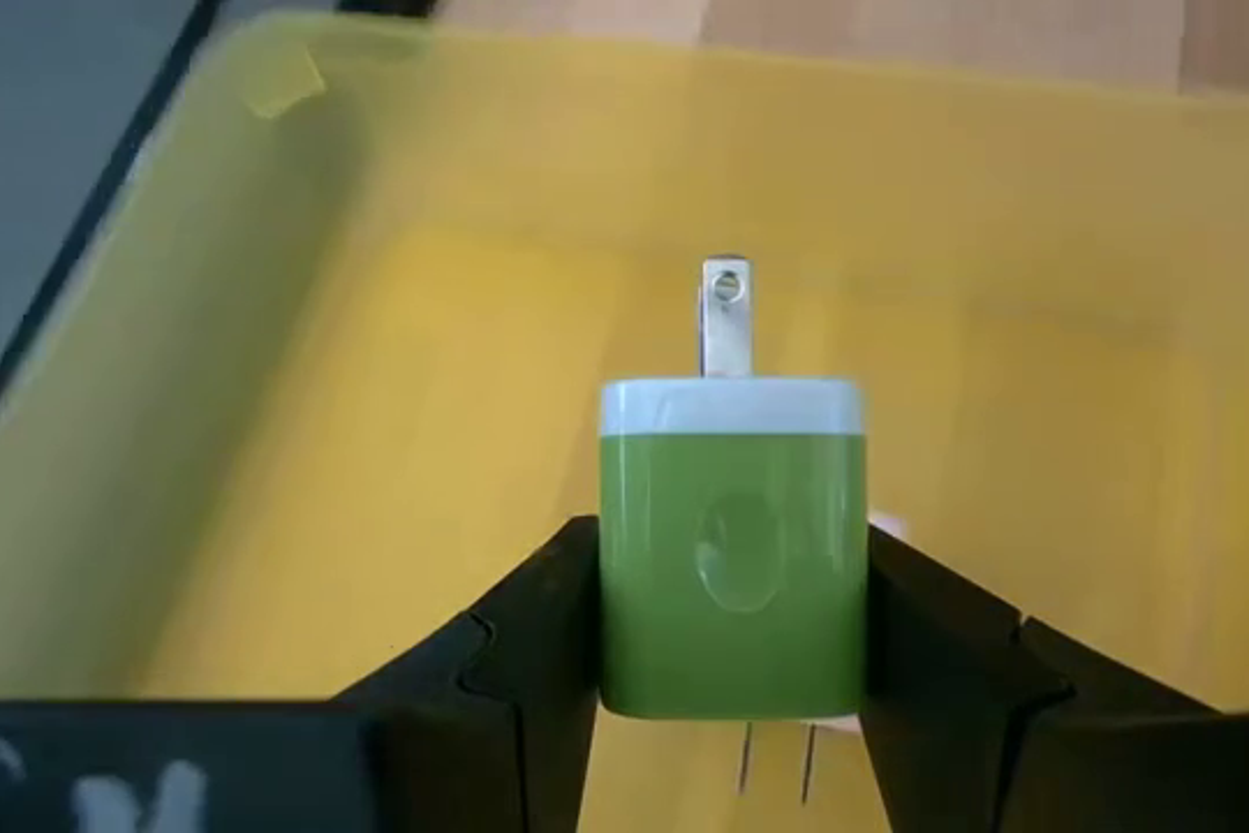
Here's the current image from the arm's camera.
- How much jaw opening does the green block at (732,452) require (mm)?
= 28
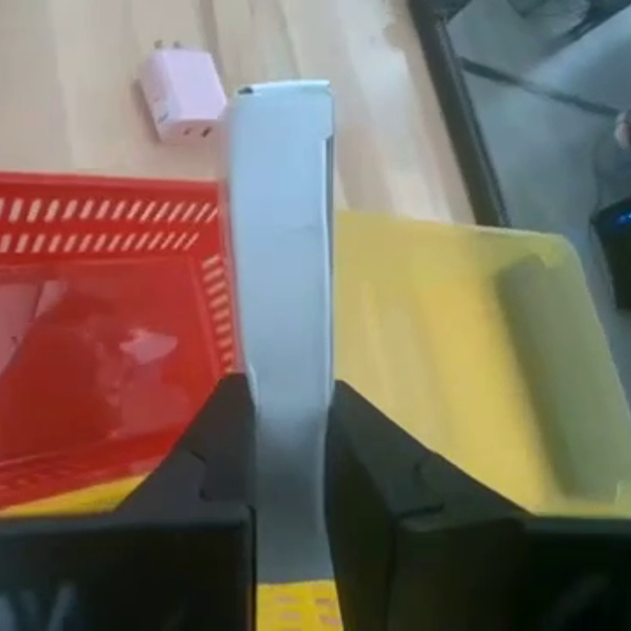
- How much jaw opening does the pink cube at (181,85) require (mm)?
= 42
